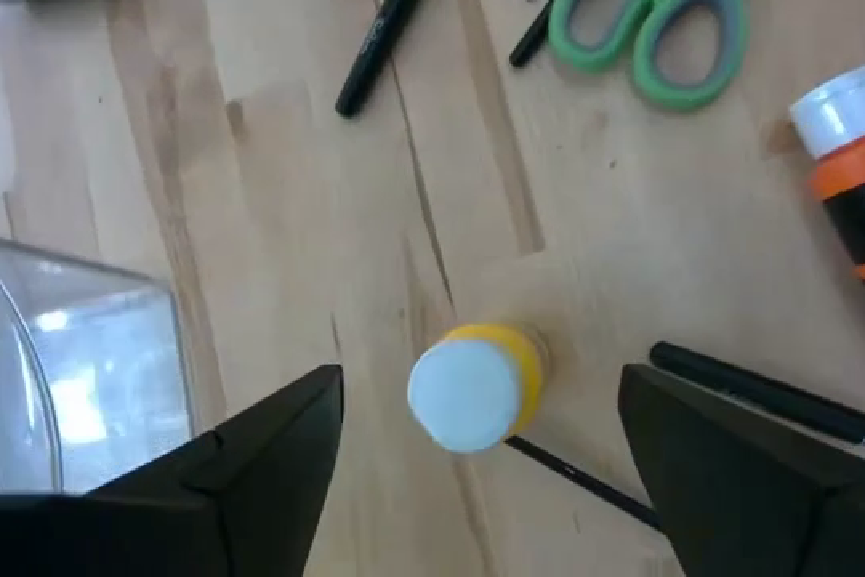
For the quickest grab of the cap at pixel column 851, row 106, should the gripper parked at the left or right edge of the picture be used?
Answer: right
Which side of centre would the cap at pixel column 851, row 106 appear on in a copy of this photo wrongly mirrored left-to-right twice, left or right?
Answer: right
